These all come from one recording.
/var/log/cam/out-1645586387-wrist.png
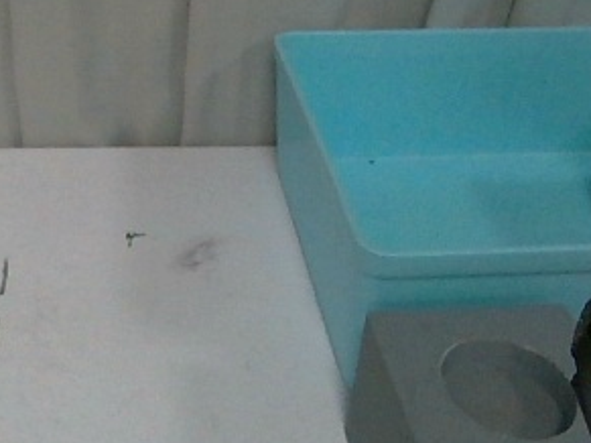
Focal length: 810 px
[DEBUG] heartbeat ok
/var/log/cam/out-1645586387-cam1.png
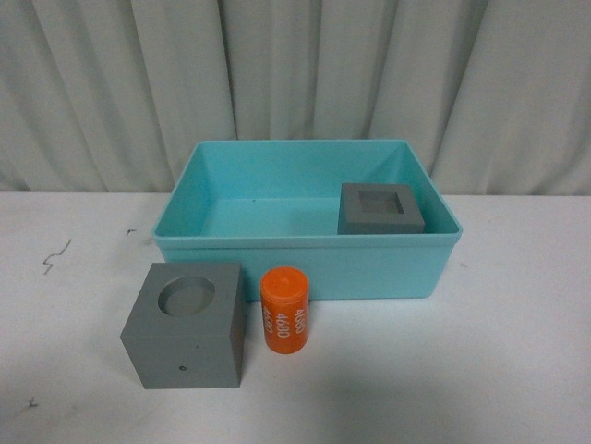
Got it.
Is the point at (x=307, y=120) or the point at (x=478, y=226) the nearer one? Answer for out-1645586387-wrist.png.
the point at (x=307, y=120)

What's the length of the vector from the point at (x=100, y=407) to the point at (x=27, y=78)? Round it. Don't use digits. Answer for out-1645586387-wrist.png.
twenty-five centimetres

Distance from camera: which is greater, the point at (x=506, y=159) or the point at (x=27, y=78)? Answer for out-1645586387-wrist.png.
the point at (x=506, y=159)

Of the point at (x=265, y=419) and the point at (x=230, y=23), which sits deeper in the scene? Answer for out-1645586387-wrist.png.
the point at (x=230, y=23)

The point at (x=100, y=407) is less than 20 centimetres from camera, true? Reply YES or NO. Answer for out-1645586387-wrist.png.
NO

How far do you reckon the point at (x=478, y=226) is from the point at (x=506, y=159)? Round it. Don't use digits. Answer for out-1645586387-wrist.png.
nine centimetres

